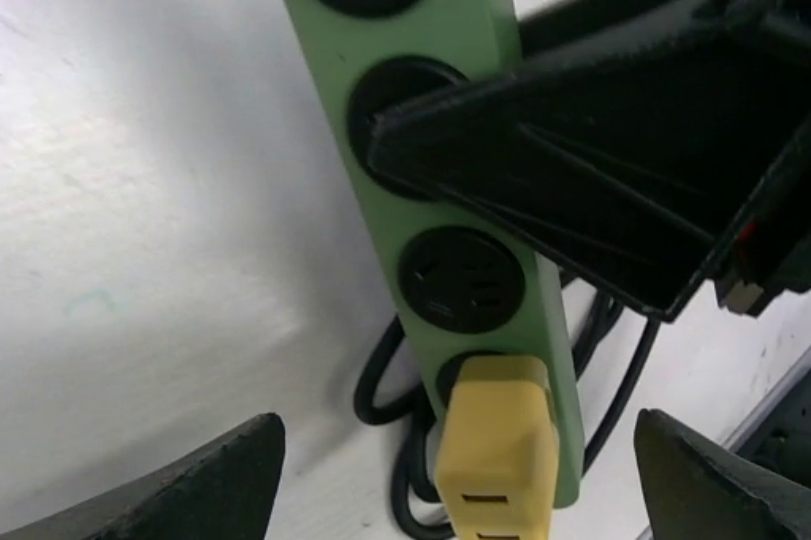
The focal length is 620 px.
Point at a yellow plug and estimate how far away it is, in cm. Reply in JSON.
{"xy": [496, 463], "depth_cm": 15.9}
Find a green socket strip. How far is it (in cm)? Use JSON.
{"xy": [461, 26], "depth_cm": 13.2}
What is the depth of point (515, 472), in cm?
15.7
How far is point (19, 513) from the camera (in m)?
0.165
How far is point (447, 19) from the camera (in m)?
0.131
